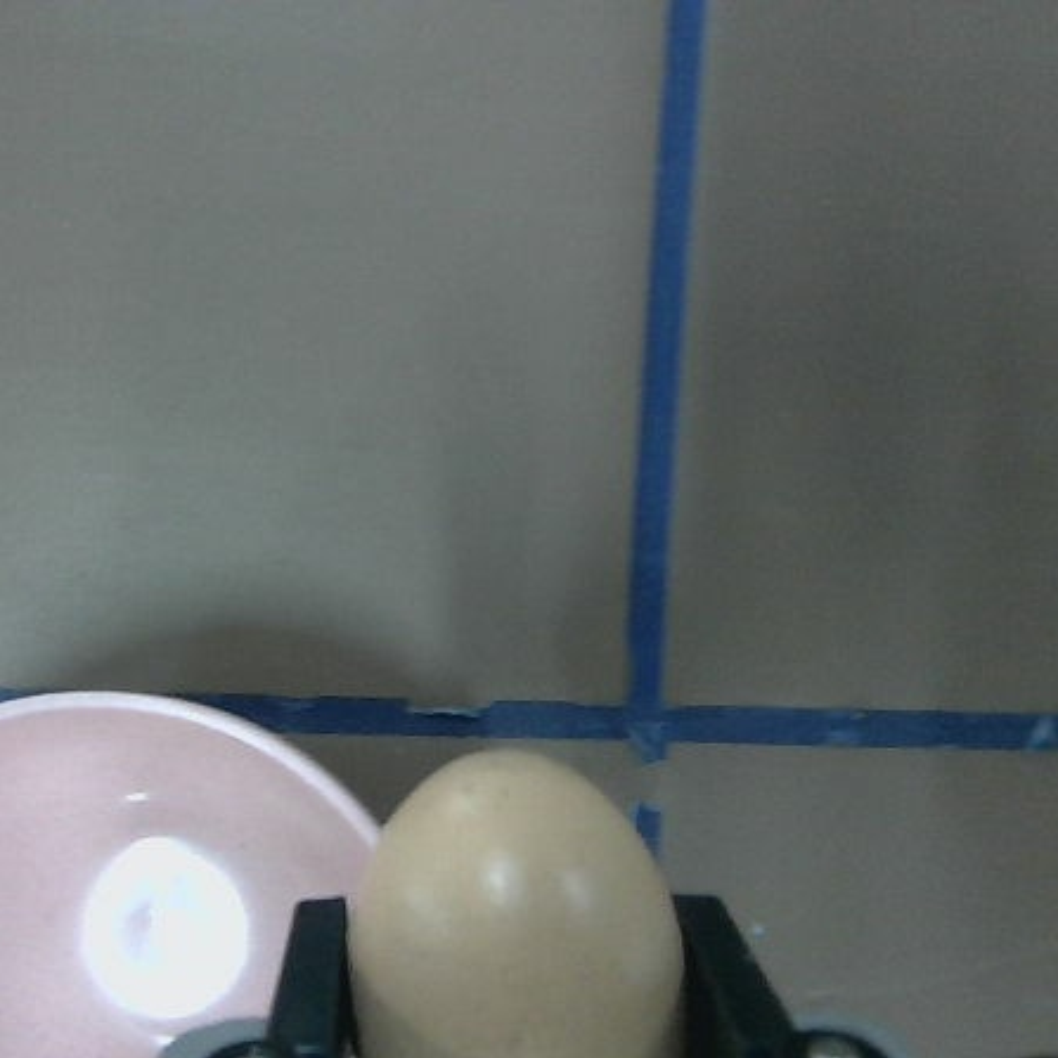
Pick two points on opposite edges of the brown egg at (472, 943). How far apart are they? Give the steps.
Real span ~ 4.2 cm
Edge pixels: (349, 943), (680, 943)
Apparent span = 680 - 349 = 331 px
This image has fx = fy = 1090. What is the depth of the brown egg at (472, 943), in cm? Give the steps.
Depth = focal length * real span / apparent span = 1090 * 4.2 / 331 = 13.8 cm
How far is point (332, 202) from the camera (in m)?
0.296
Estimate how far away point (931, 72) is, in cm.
29.6
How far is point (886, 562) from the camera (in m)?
0.301
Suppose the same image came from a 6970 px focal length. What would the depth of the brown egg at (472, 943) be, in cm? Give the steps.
Depth = focal length * real span / apparent span = 6970 * 4.2 / 331 = 88.4 cm
